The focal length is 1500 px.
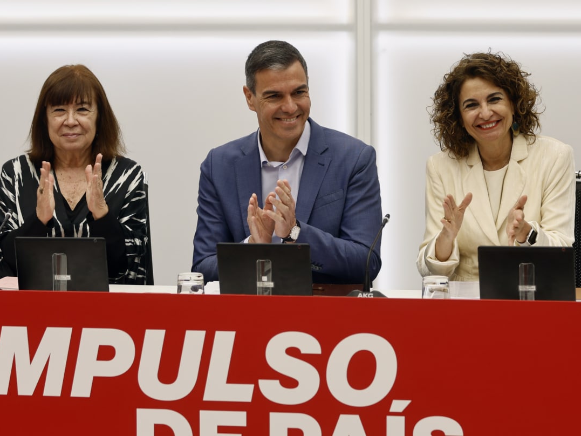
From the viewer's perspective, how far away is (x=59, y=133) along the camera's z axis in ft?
19.3

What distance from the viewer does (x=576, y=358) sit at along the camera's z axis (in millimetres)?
3279

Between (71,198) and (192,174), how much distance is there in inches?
109

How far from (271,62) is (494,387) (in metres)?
2.30

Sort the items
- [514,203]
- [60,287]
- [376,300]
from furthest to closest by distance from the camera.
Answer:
1. [514,203]
2. [60,287]
3. [376,300]

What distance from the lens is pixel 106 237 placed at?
5.51m

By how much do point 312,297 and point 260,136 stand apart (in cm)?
236

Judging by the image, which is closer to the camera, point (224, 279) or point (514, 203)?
point (224, 279)

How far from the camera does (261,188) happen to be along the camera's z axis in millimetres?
5681

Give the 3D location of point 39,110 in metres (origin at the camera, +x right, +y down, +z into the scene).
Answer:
(-0.99, -0.43, 5.96)

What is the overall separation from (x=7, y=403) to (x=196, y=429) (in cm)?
47

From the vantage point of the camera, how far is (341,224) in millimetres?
5561

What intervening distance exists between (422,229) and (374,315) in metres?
5.12

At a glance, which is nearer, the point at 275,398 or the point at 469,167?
the point at 275,398

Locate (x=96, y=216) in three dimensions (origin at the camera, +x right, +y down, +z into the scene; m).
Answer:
(-0.71, 0.00, 5.50)

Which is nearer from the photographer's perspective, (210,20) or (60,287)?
(60,287)

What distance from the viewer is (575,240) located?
18.5ft

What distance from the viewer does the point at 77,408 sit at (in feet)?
11.6

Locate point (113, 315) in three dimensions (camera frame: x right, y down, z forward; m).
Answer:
(-0.42, 0.23, 3.56)

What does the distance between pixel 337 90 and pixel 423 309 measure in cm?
512

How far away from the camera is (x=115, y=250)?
18.4 ft

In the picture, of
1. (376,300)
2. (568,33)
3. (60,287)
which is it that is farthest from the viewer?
(568,33)

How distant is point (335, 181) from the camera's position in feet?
18.2
